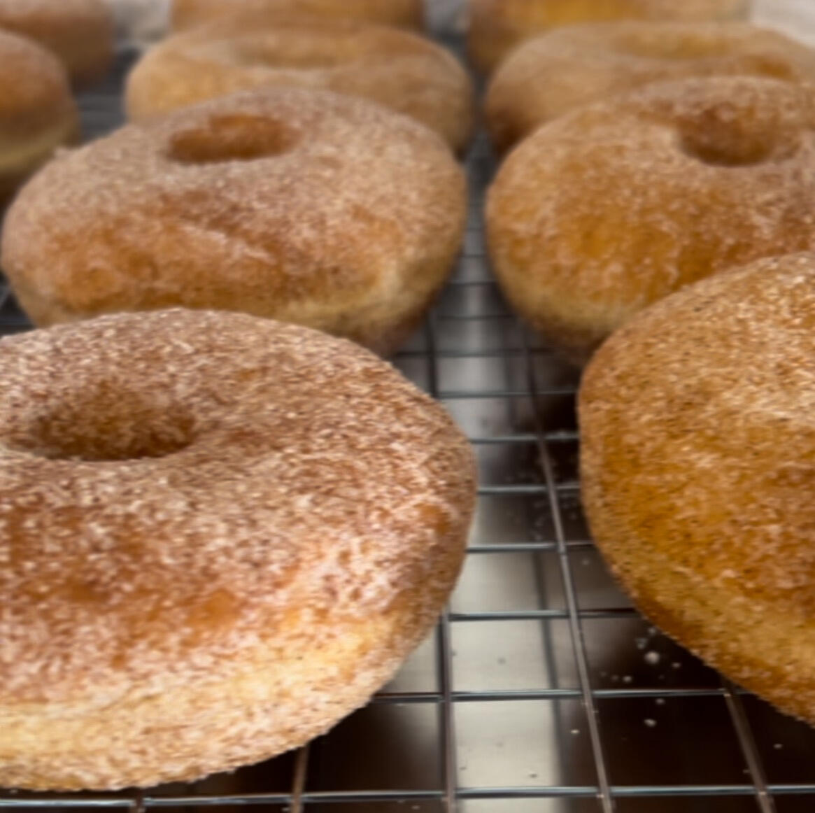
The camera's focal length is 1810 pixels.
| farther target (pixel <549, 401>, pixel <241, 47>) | pixel <241, 47> |
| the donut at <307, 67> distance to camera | 45.4 cm |
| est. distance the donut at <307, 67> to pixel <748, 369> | 19.5 cm |
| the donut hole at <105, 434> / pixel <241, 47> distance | 17.8 cm |
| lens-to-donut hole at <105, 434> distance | 30.1 cm |
